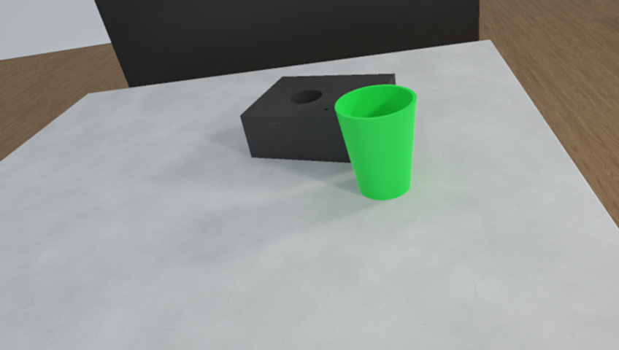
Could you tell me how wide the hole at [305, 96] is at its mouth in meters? 0.035 m.
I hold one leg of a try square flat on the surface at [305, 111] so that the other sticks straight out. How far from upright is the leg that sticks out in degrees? 0 deg.
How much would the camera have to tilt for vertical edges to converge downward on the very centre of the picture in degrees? 59 deg.
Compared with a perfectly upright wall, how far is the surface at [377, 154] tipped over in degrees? 7 deg.
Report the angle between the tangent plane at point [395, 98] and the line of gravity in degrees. 7 deg.
